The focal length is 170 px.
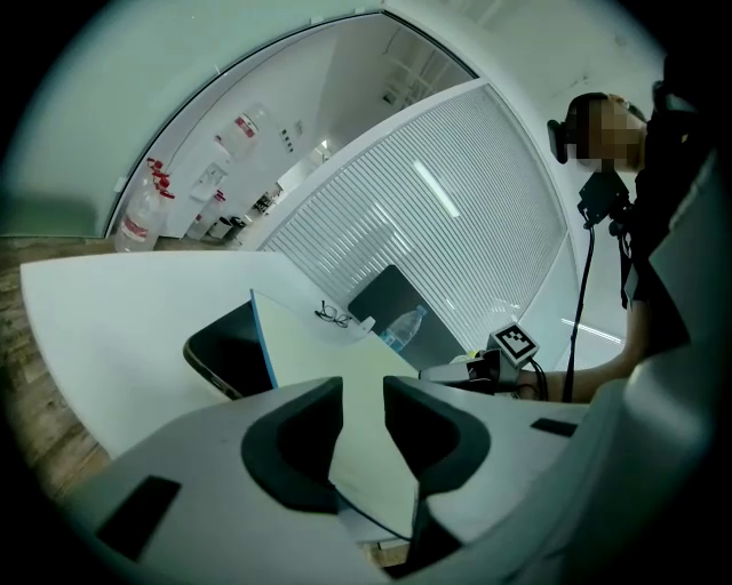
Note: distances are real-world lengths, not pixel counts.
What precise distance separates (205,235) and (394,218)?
204.7cm

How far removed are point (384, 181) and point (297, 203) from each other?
13.26 inches

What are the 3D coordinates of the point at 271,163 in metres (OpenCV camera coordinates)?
(-1.112, -1.526, 1.683)

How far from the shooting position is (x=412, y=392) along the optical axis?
0.259 feet

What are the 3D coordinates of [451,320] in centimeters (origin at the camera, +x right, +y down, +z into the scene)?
(41.3, 14.8, 75.3)

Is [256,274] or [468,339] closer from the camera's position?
[256,274]

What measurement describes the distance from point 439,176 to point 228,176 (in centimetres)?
177.8

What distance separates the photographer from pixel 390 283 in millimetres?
616

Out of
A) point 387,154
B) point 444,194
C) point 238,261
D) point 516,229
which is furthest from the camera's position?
point 516,229

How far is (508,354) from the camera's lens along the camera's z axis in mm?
195

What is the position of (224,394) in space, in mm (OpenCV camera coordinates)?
(-96, 73, 89)

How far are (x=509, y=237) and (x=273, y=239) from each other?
111.8cm

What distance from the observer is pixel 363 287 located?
0.652 metres

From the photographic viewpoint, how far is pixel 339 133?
2.331m

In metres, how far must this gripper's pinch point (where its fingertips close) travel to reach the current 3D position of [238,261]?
0.283

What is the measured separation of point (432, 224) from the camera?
2.159ft

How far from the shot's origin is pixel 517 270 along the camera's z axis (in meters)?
0.784

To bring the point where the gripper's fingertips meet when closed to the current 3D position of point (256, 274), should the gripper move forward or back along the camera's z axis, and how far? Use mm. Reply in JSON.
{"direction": "forward", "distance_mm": 169}

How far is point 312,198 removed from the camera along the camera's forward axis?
0.570 meters

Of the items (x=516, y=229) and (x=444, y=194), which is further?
(x=516, y=229)

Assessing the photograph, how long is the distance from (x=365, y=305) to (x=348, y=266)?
15.7 centimetres

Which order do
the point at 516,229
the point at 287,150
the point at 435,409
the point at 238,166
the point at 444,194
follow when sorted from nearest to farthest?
the point at 435,409, the point at 444,194, the point at 516,229, the point at 238,166, the point at 287,150

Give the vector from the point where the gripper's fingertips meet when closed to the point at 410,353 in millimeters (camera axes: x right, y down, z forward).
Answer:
(188, 218, 574)

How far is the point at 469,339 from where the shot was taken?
0.798 metres

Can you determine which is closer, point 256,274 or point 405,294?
point 256,274

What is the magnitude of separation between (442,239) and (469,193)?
27.7 cm

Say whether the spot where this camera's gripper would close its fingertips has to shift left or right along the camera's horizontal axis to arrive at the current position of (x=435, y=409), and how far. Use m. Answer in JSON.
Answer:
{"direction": "right", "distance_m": 0.022}
